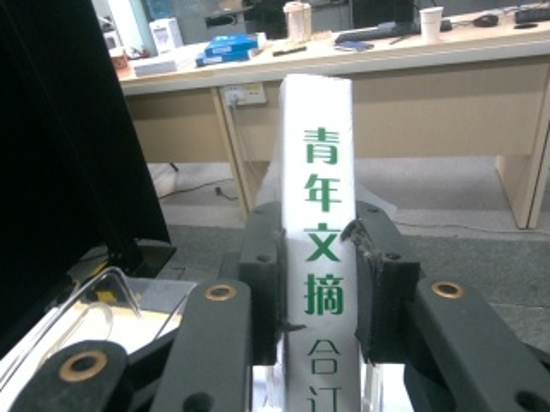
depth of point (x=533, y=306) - 1.16 metres
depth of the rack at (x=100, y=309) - 0.34 metres
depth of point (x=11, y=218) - 1.27 metres
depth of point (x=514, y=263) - 1.33 metres
